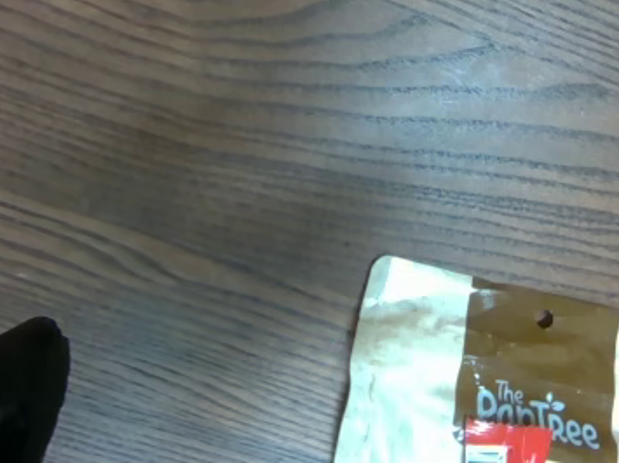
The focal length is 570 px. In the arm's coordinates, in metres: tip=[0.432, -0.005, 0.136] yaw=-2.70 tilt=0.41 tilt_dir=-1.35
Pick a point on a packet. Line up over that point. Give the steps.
Packet: at (483, 350)
Spot straight below the gripper: (326, 210)
Offset right in the picture: about 0.068 m
Offset up in the picture: about -0.062 m
Picture right, in the arm's axes = (cos(yaw), sin(yaw)) = (cos(-2.70), sin(-2.70)) = (-0.904, -0.427)
Picture up, in the arm's axes = (-sin(yaw), cos(yaw)) = (0.427, -0.904)
Move = offset right * picture right + offset up * picture up = 0.068 * (-0.904, -0.427) + (-0.062) * (0.427, -0.904) = (-0.088, 0.027) m
New position = tip + move = (0.432, -0.005) + (-0.088, 0.027) = (0.344, 0.022) m
Distance to move = sqrt((-0.088)^2 + 0.027^2) = 0.092 m
Lined up already (within 0.02 m)? 0.092 >= 0.02, so no
